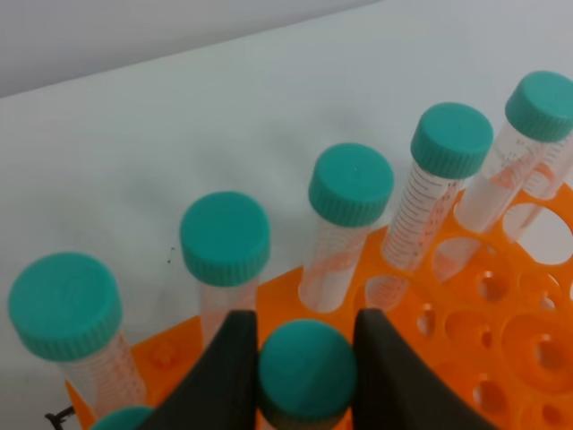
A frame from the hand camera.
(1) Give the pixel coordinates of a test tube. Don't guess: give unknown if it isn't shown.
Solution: [306, 371]
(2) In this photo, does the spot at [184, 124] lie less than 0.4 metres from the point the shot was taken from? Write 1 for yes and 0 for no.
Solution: 1
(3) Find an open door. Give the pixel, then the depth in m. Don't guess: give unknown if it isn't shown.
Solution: unknown
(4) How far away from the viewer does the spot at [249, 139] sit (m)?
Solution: 0.347 metres
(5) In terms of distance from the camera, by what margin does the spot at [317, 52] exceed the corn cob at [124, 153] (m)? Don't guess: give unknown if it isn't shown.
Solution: unknown
